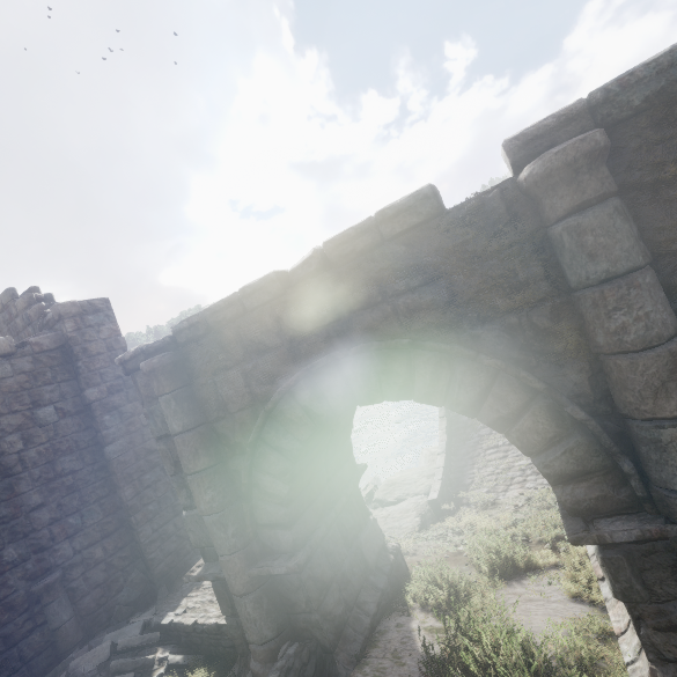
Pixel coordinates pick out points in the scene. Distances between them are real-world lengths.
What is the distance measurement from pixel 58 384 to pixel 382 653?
339 inches

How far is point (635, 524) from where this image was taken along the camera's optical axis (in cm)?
349

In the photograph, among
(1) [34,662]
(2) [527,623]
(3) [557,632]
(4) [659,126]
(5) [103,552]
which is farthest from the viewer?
(5) [103,552]

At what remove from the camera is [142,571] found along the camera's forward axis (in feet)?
28.6

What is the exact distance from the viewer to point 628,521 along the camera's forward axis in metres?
3.56

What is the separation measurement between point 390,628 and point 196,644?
3.71 m

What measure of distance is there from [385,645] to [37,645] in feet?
21.9

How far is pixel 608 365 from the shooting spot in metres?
3.44

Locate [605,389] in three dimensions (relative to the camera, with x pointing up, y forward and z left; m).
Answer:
(-0.48, 3.61, -2.53)

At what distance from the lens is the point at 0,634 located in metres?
6.56

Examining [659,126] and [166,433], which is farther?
[166,433]

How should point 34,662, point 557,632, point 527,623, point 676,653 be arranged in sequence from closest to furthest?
point 676,653, point 557,632, point 527,623, point 34,662

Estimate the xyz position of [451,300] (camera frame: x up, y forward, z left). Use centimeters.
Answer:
(41, 401, -121)

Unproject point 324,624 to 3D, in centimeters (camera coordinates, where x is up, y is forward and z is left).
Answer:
(-416, 542, 21)

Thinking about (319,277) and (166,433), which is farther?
(166,433)

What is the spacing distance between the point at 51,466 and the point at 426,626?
8132 mm

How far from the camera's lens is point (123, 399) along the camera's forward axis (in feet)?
30.6

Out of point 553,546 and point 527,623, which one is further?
point 553,546

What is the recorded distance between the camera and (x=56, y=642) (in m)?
7.13

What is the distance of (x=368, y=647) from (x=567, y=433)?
181 inches

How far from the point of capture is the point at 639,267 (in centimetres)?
317

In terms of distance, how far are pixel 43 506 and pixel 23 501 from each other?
1.24 ft

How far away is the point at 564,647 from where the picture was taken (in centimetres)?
454
